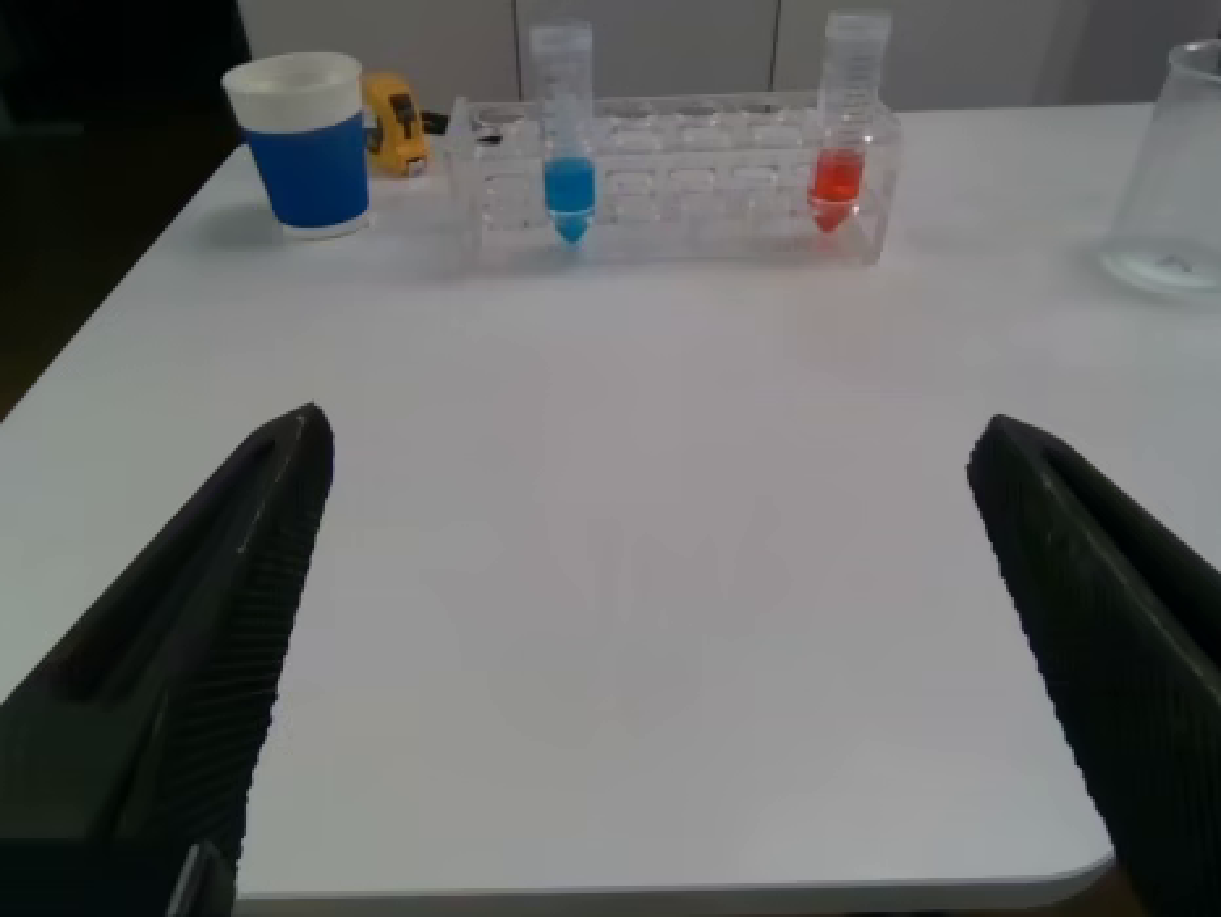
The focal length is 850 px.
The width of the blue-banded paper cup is 6.3 cm.
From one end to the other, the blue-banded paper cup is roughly 10.6 cm.
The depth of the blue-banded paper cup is 45.9 cm.
